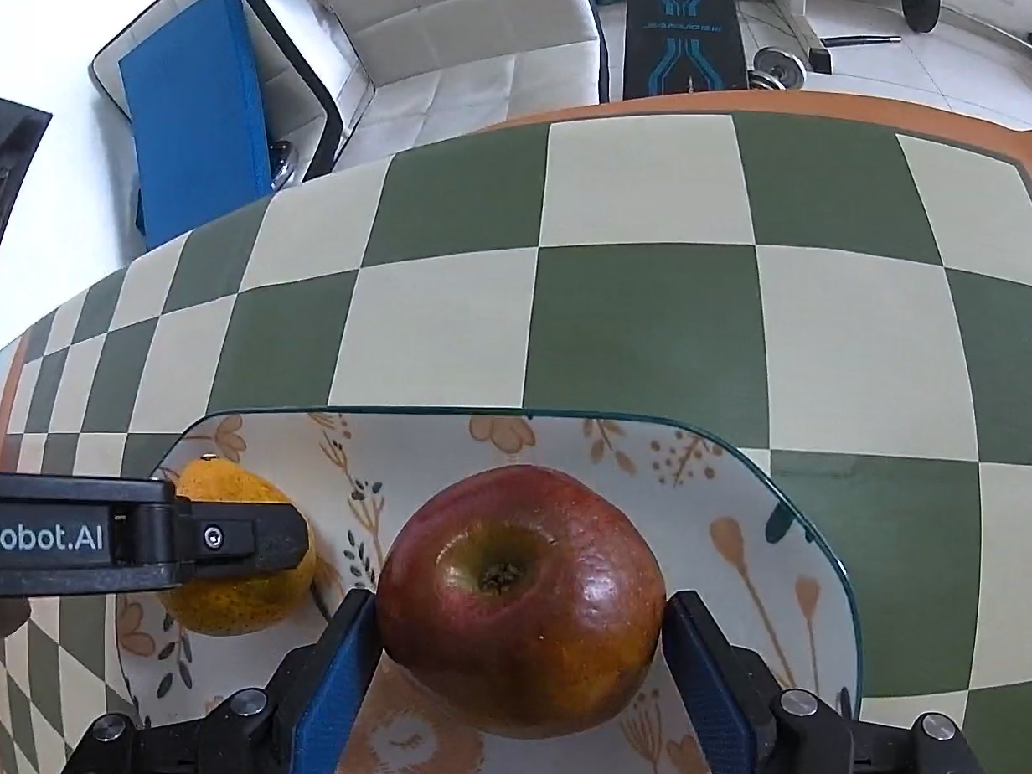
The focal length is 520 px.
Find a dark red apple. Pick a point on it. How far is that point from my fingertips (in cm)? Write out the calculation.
Where the fingertips would meet: at (524, 607), depth ≈ 12.9 cm
Dark red apple: at (522, 590), depth ≈ 9.4 cm
Forward = object depth - fingertip depth = 9.4 - 12.9 = -3.5 cm
Right of the fingertips ≈ -0.1 cm
Down from the fingertips ≈ -1.3 cm
Straight-line distance = √(forward² + right² + down²) = √((-3.5)² + (-0.1)² + (-1.3)²) = 3.7 cm
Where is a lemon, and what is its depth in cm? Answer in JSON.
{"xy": [210, 605], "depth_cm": 12.3}
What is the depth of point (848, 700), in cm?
9.8
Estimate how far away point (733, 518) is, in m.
0.123
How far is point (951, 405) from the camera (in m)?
0.126
